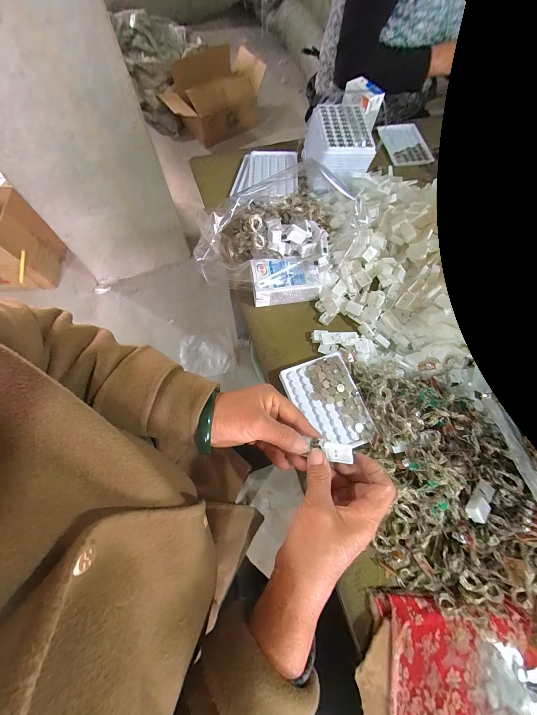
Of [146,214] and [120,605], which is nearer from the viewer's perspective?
[120,605]

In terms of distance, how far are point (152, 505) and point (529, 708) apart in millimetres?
424

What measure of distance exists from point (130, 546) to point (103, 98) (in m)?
0.97

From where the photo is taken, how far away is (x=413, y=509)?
32.3 centimetres

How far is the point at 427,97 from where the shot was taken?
760 millimetres

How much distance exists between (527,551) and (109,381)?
48.1cm

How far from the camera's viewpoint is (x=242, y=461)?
0.48 metres

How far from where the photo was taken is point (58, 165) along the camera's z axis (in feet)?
2.48

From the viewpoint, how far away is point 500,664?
270 mm

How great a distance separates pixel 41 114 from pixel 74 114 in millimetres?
75

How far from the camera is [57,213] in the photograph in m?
0.86

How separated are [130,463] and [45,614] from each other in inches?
3.58

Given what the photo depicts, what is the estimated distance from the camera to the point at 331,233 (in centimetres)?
45.7

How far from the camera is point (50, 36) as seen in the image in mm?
503

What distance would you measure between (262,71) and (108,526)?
2.15 metres

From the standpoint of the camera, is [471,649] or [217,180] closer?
[471,649]

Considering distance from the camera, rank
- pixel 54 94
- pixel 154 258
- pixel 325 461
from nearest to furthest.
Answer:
pixel 325 461, pixel 54 94, pixel 154 258

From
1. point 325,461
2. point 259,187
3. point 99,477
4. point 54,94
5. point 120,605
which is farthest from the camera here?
point 54,94

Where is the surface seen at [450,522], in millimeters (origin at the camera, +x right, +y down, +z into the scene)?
(225, 204, 323)

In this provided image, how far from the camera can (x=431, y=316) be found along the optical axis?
380 millimetres

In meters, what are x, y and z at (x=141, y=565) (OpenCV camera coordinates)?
(-0.091, 0.149, 0.187)

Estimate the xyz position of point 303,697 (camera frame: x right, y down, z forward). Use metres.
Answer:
(0.024, 0.238, 0.182)
